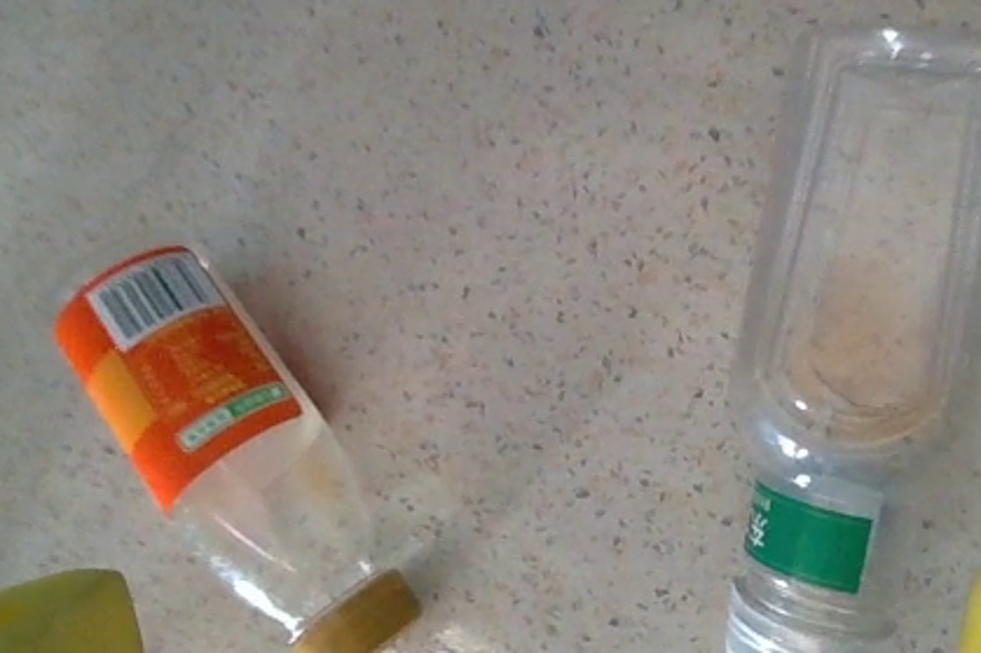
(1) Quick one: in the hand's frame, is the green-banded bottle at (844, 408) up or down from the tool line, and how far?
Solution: Go 0.048 m down.
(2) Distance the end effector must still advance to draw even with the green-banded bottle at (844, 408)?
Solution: Roughly 0.108 m ahead of the tips.
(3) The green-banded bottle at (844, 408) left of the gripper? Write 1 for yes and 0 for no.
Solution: 0
